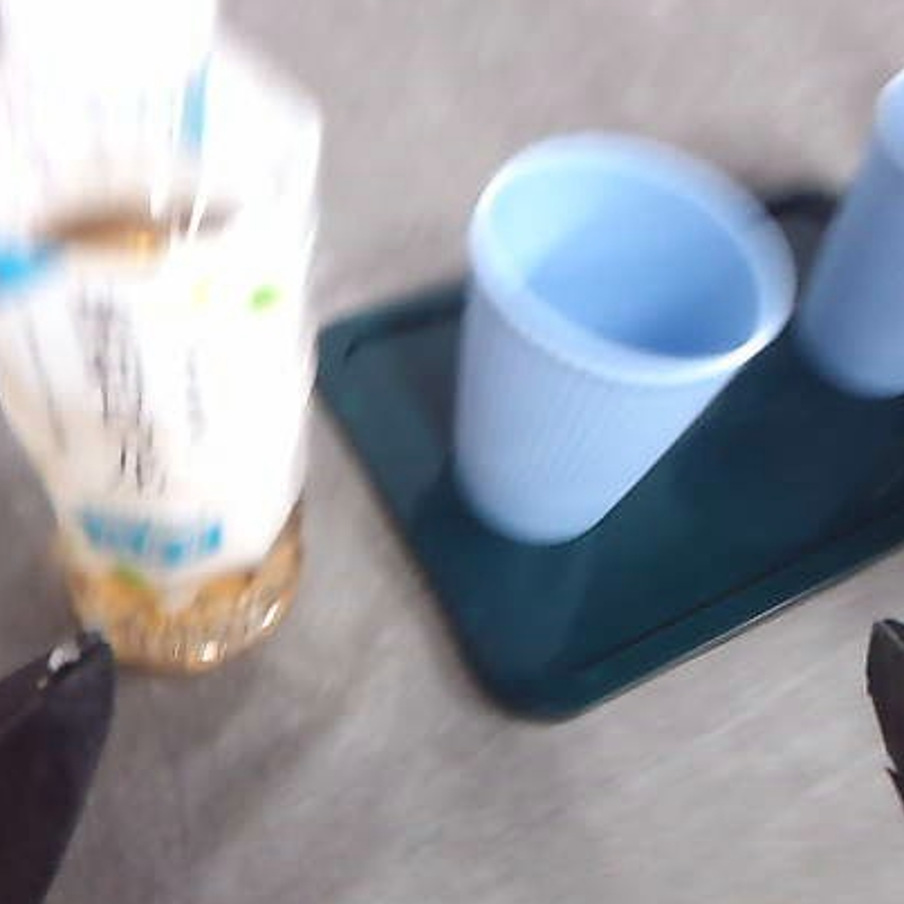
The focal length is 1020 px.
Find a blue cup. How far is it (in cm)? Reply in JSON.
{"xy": [629, 286], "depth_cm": 32.6}
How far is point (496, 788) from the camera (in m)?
0.296
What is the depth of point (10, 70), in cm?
16.5
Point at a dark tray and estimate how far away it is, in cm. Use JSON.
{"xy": [795, 483], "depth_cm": 38.2}
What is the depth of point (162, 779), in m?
0.280
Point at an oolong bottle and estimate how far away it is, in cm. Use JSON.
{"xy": [122, 158], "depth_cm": 16.4}
